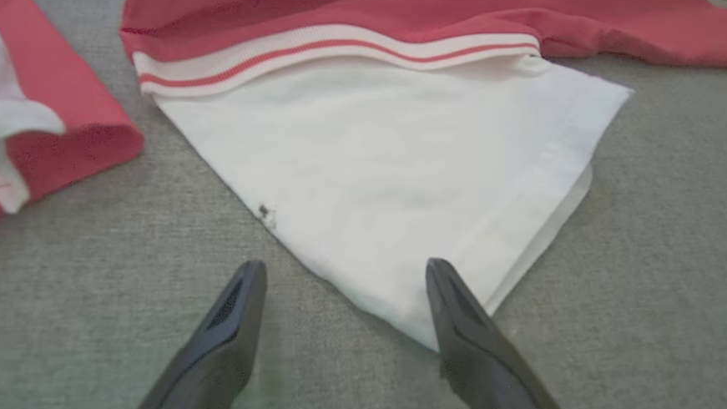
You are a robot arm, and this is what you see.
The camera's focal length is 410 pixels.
the white sleeve at (396,170) camera range: 13.4 centimeters
distance from camera to the point at (522,42): 16.2 centimeters
the point at (522,42)–the white sleeve at (396,170) distance: 7.6 centimeters
the point at (714,386) camera range: 11.6 centimeters
